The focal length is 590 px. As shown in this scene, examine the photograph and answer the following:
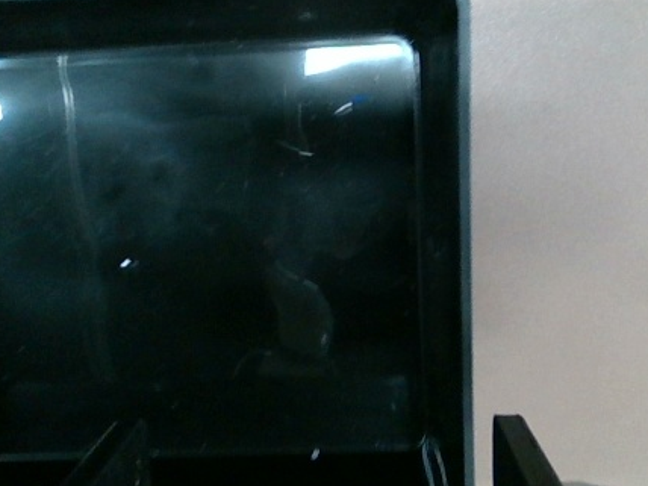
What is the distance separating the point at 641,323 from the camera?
300 millimetres

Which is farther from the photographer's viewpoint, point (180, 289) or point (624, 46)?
point (180, 289)

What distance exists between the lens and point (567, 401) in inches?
12.40

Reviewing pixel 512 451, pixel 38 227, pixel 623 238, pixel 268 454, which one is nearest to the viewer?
pixel 512 451

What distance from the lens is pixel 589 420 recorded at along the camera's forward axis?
0.316 metres

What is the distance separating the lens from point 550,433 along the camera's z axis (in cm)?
32.1

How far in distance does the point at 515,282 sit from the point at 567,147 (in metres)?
0.073

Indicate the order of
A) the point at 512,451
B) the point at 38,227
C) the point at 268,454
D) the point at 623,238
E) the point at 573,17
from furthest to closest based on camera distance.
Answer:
1. the point at 268,454
2. the point at 38,227
3. the point at 623,238
4. the point at 573,17
5. the point at 512,451

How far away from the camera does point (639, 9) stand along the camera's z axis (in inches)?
10.23

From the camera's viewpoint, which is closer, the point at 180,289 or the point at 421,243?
the point at 421,243

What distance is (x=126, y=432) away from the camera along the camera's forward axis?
14.5cm

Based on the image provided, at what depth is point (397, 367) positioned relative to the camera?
32.1cm

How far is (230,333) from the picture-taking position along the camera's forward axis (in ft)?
1.062

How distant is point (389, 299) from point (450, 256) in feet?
0.282

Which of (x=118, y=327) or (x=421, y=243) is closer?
(x=421, y=243)

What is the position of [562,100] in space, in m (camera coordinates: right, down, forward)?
(0.116, -0.069, 0.274)

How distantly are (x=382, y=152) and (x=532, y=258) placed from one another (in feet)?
0.310

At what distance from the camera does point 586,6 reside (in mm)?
262

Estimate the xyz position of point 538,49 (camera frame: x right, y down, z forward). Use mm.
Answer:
(102, -92, 269)

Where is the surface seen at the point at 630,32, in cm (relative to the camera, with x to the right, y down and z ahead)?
(14.5, -9.9, 26.3)

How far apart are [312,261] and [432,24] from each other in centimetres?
13.3

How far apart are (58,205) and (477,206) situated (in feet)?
0.713

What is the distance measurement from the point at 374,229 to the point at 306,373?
89mm
